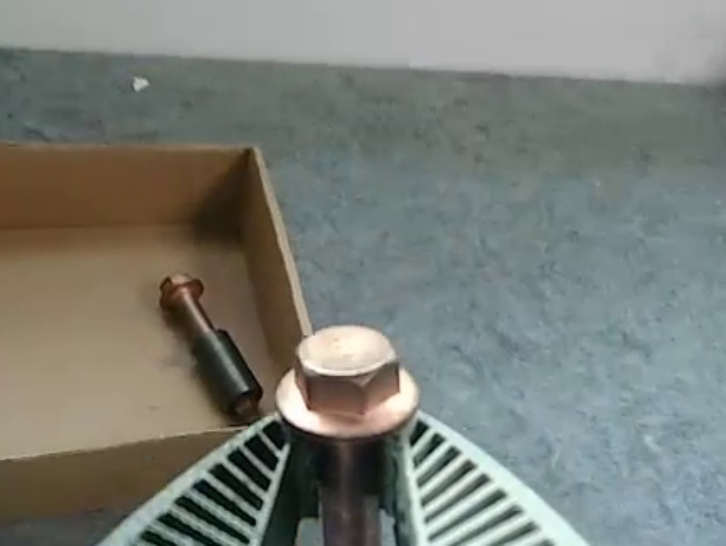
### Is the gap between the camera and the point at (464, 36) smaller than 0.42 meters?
No.

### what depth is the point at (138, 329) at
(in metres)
0.331

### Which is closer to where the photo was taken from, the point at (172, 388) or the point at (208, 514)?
point at (208, 514)

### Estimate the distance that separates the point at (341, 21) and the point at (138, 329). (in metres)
0.264

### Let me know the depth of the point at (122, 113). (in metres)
0.432

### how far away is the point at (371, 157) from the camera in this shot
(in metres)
0.459

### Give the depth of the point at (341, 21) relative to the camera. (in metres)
0.498

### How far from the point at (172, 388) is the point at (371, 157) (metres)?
0.204

